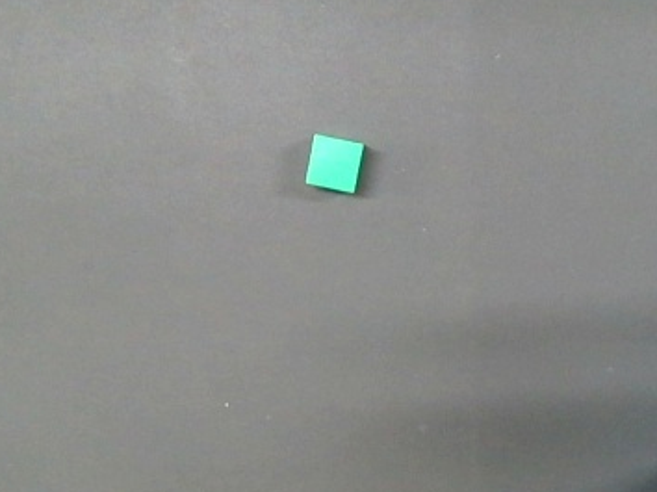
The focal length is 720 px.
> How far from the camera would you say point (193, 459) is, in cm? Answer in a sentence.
Looking through the camera, point (193, 459) is about 58.8 cm away.
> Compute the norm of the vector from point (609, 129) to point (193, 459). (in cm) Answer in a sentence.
From point (609, 129) to point (193, 459) it is 41.8 cm.
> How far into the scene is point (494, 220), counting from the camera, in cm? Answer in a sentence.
Point (494, 220) has a depth from the camera of 54.5 cm.
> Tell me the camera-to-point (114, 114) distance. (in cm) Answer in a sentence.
The distance between the lens and point (114, 114) is 55.6 cm.
